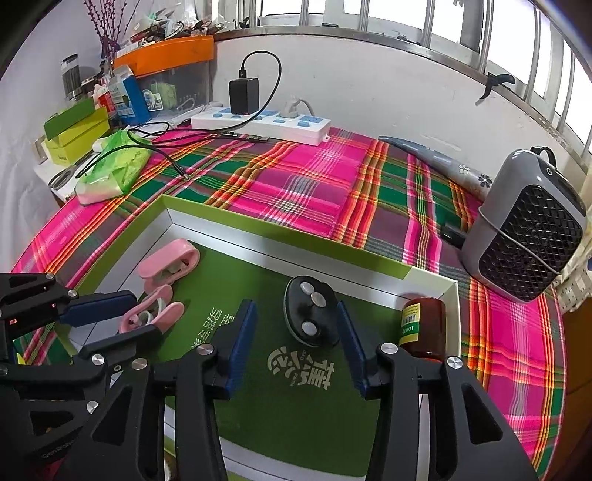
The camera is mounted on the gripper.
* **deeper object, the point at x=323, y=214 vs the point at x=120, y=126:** the point at x=120, y=126
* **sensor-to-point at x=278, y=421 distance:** 0.10 m
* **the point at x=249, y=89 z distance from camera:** 0.30 m
